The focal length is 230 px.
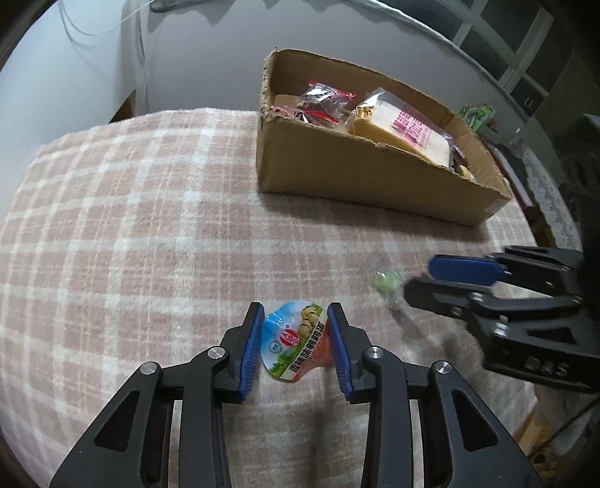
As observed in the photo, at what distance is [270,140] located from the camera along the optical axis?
0.12 metres

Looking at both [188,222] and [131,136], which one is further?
[131,136]

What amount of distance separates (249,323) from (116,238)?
0.367 ft

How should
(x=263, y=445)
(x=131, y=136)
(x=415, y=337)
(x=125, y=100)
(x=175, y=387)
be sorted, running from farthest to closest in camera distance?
(x=125, y=100) → (x=131, y=136) → (x=415, y=337) → (x=263, y=445) → (x=175, y=387)

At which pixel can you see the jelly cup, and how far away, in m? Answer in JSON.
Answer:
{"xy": [294, 344], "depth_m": 0.104}

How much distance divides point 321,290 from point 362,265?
3.6 centimetres

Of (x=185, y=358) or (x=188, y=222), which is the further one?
(x=188, y=222)

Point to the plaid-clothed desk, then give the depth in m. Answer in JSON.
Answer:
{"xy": [150, 225], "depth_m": 0.133}

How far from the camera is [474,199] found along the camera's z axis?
15.6 centimetres

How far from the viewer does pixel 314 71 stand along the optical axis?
20.5 centimetres

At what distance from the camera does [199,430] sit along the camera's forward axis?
1.67 inches

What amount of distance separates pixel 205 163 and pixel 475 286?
0.657 feet

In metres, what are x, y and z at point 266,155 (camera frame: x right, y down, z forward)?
(-0.017, -0.057, 0.130)

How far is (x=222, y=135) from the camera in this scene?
7.24 inches

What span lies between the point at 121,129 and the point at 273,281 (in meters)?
0.22

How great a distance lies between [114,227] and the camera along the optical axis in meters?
0.13

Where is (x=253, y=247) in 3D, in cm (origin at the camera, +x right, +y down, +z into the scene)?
(-2.6, -0.2, 14.4)

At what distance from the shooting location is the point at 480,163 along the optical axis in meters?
0.20

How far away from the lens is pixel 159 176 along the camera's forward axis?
151mm
